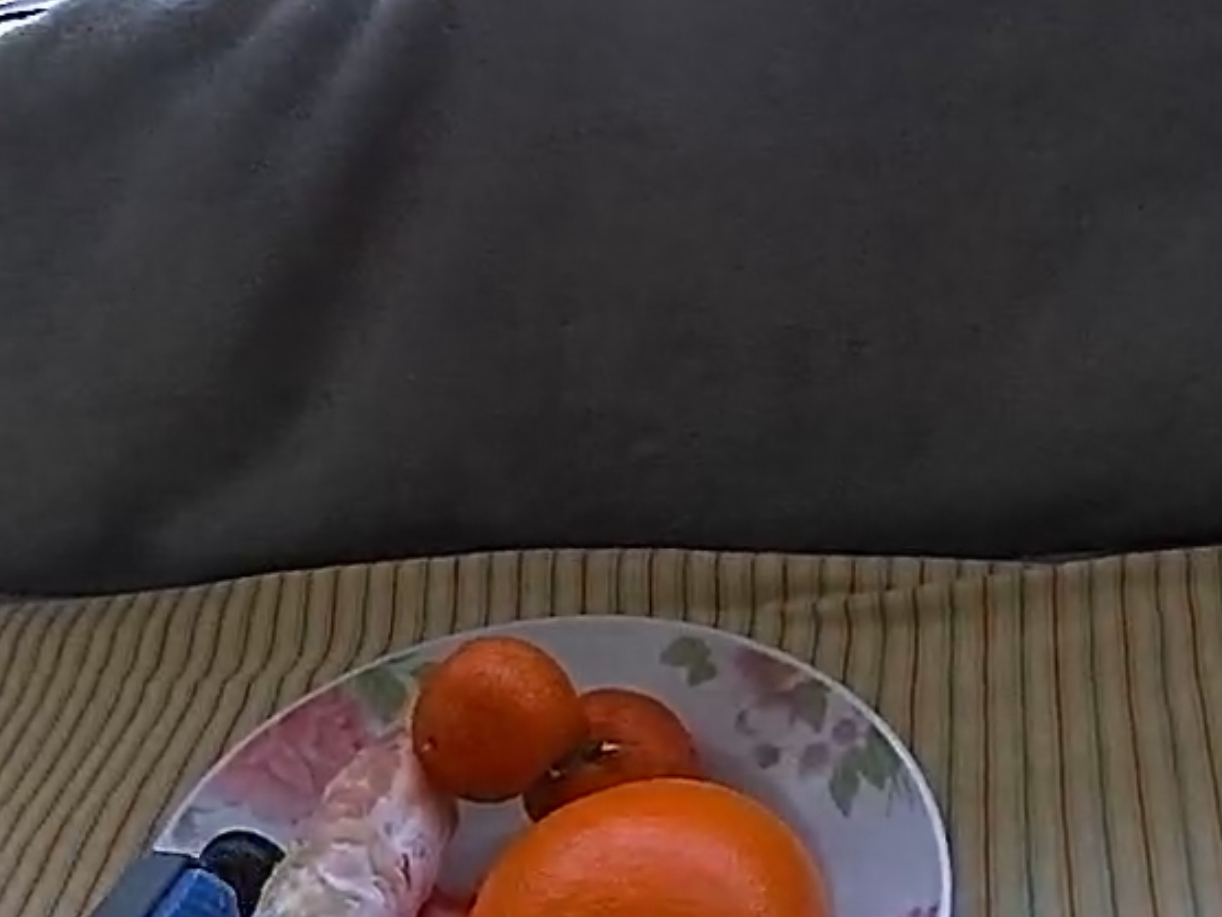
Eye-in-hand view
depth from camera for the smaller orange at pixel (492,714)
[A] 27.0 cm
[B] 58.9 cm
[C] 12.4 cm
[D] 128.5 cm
A
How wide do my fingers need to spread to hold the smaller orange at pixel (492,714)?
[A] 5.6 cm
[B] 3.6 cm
B
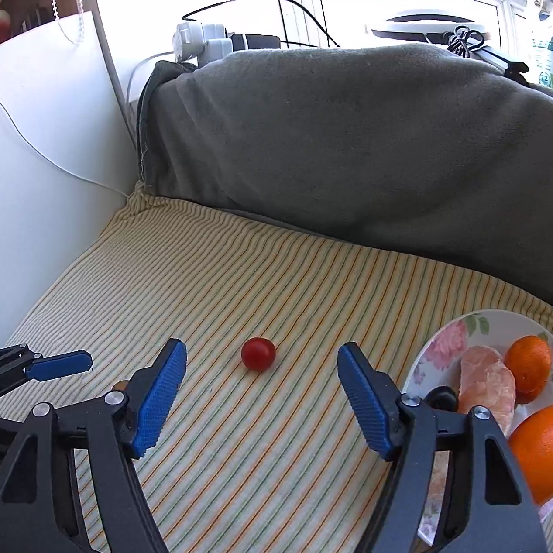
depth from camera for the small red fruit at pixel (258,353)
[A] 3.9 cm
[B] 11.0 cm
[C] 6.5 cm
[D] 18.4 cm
D
